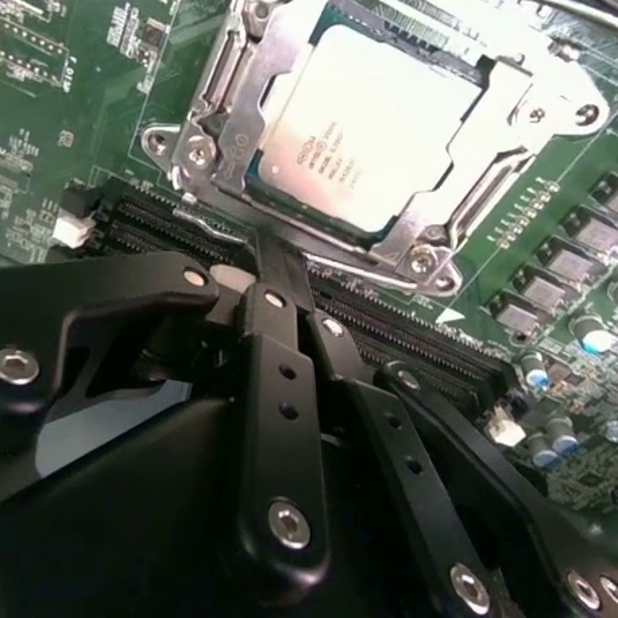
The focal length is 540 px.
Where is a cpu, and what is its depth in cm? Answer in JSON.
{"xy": [370, 124], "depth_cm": 13.3}
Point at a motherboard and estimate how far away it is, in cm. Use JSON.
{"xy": [46, 92], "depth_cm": 15.1}
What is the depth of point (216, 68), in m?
0.134
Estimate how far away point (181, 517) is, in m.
0.068
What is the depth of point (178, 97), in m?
0.145
